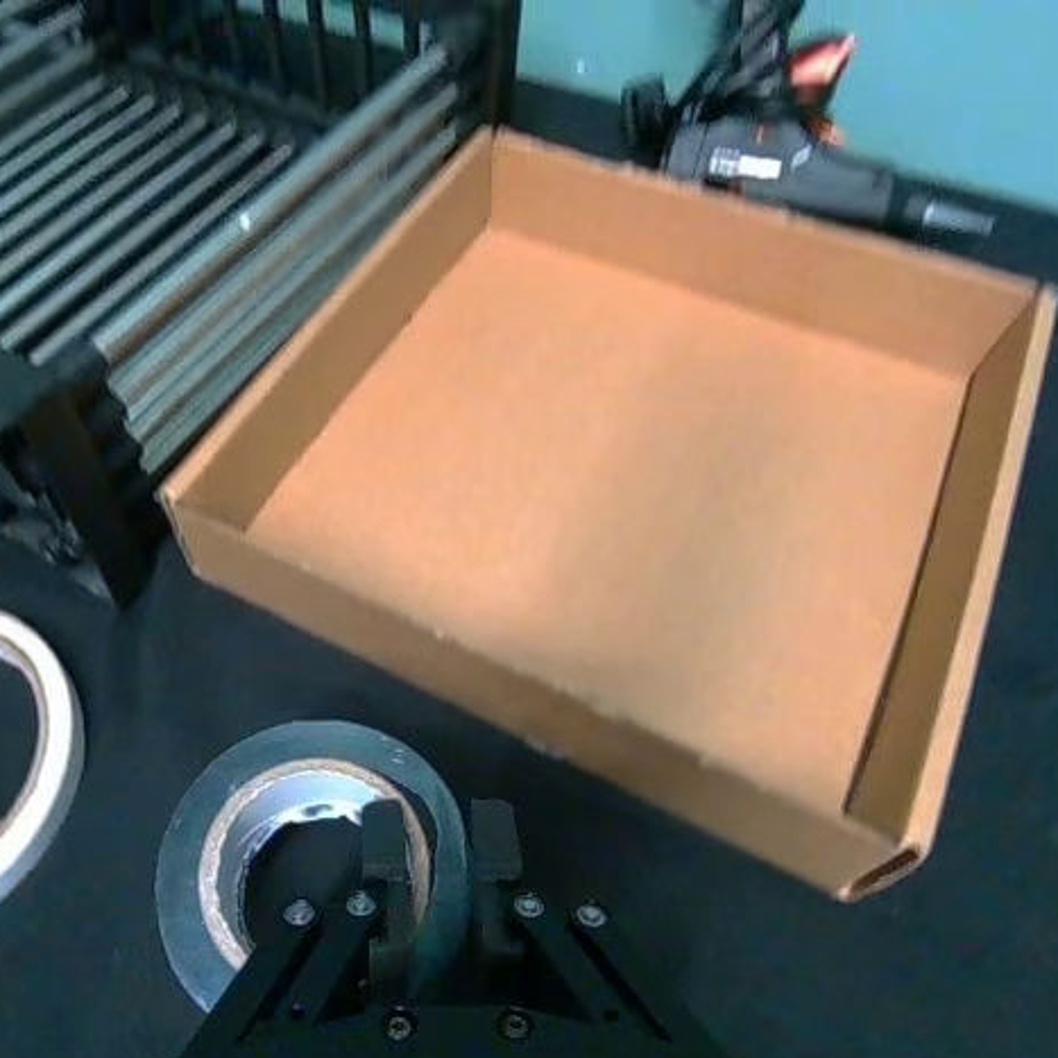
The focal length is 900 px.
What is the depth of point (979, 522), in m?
0.235
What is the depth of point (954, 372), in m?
0.310
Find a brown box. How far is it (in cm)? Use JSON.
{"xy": [635, 458], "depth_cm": 29.4}
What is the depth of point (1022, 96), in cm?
33.7
